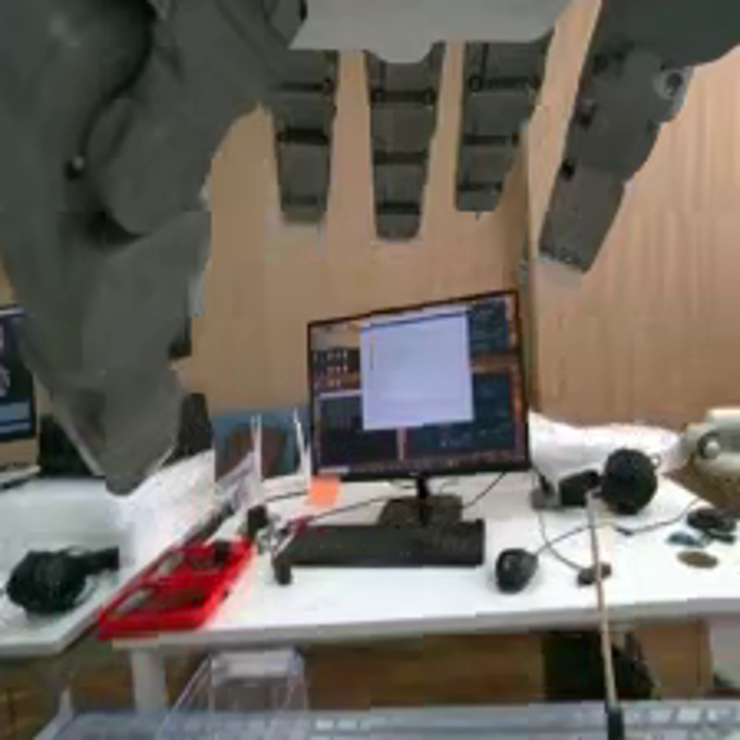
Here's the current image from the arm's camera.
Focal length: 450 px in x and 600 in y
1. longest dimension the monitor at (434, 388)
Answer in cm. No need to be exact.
53 centimeters
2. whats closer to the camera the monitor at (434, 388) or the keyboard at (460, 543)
the keyboard
